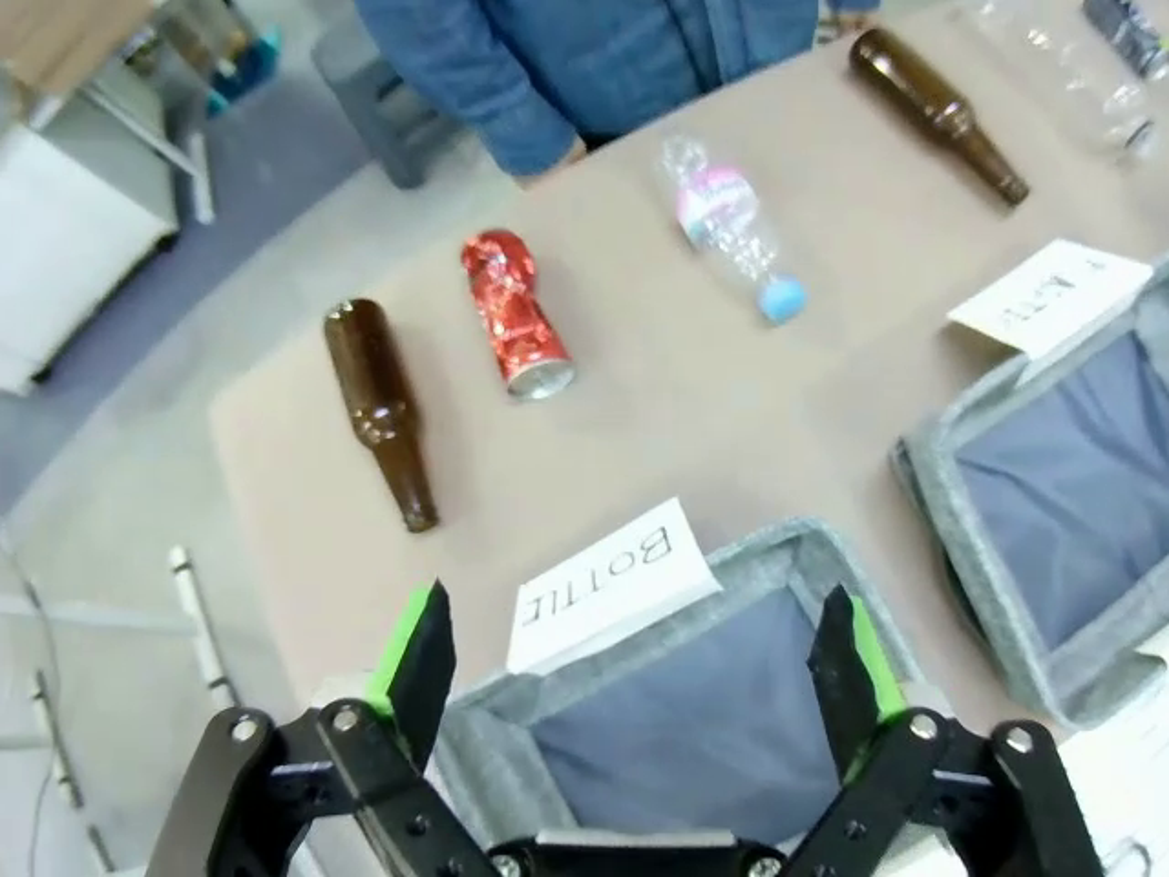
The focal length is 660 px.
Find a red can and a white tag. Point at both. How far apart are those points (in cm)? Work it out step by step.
Red can: at (537, 369), depth ≈ 47.4 cm
White tag: at (647, 570), depth ≈ 38.4 cm
Offset across the image ≈ 14.6 cm
Depth offset = 47.4 − 38.4 = 9.0 cm
Straight-line distance = √(offset across the image² + depth offset²) = √(14.6² + 9.0²) = 17.2 cm
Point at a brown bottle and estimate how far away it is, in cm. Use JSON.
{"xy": [883, 59], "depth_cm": 45.1}
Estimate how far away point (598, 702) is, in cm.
44.1
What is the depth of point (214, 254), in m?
2.009
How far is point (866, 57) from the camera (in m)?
0.459
